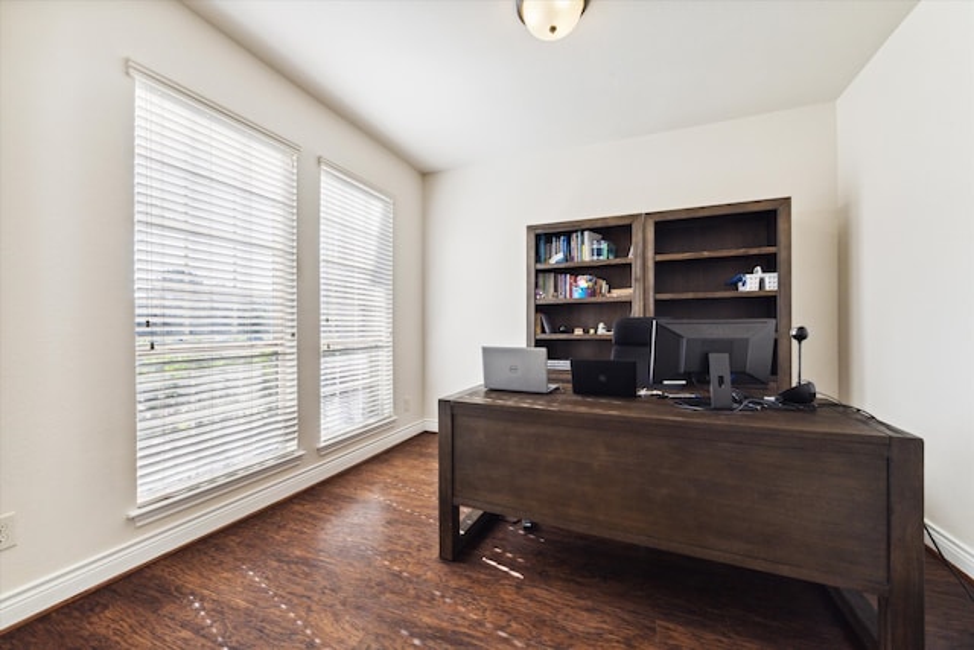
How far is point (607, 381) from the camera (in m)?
1.839
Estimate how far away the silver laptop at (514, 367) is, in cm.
195.2
